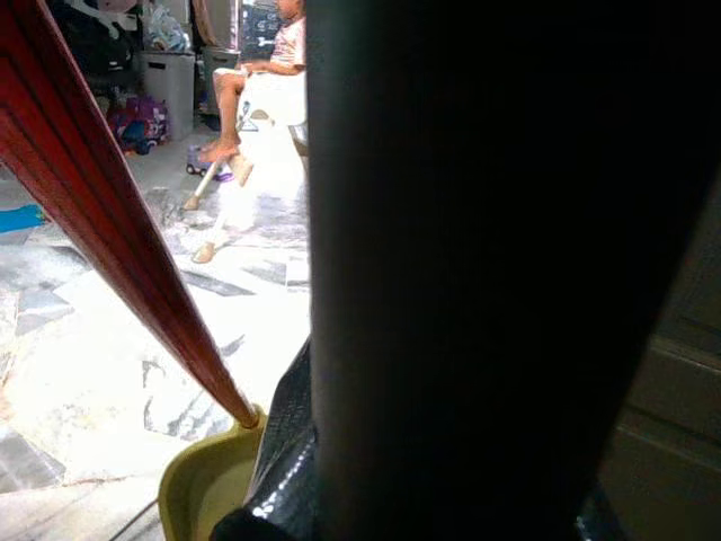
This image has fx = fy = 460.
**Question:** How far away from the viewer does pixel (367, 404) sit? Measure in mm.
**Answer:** Pixel (367, 404) sits about 65 millimeters away.

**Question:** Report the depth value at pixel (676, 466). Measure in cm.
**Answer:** About 47.8 centimeters from the camera.

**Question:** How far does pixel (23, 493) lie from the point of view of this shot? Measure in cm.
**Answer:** The camera is 87.1 centimeters from pixel (23, 493).

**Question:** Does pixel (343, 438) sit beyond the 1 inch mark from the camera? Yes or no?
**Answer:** Yes.

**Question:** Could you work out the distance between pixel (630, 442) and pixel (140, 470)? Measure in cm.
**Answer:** Just about 89.2 centimeters.

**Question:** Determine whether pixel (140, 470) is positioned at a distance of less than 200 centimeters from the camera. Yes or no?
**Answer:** Yes.

